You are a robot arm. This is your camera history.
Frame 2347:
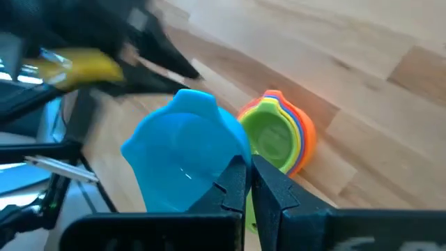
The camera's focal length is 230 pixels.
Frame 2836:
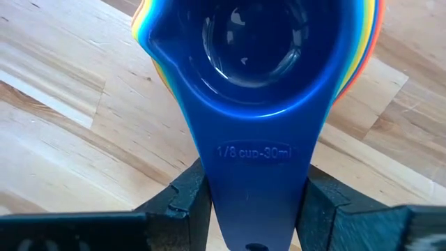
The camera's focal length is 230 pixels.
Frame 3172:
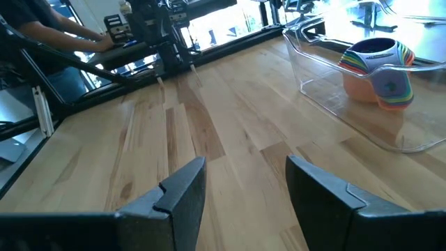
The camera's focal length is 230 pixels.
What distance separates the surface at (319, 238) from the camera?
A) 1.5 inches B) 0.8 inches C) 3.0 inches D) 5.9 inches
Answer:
C
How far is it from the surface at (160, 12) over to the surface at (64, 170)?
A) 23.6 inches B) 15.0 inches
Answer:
B
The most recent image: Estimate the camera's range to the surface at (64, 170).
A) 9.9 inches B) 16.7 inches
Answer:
B
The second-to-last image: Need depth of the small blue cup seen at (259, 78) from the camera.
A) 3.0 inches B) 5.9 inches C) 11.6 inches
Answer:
A
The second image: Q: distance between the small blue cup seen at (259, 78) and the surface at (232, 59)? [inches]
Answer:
0.4 inches.
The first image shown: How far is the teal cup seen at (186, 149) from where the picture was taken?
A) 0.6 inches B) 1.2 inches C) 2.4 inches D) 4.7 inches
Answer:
D
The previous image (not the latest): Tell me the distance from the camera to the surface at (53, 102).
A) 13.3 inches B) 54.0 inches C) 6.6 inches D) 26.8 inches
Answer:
C
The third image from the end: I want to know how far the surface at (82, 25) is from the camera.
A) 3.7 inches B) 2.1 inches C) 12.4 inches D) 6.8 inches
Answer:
D
